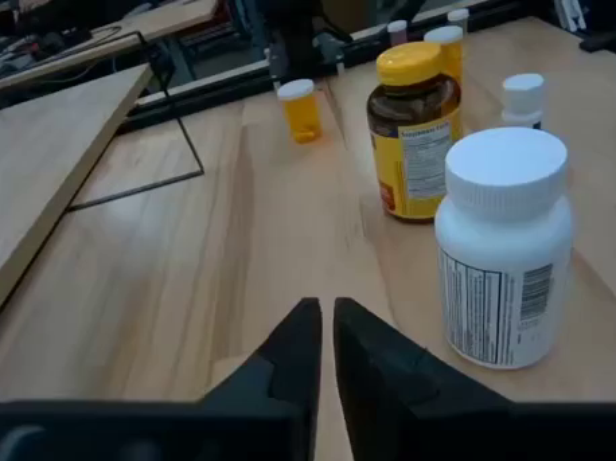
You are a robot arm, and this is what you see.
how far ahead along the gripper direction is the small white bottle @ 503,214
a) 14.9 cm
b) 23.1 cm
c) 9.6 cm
c
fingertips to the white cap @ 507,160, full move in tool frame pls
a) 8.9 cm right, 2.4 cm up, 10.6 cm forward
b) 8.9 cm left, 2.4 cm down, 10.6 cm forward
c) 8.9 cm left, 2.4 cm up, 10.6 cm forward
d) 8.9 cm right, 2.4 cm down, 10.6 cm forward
a
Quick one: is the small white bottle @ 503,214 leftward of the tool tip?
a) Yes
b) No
b
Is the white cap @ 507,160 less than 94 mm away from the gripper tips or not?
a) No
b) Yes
a
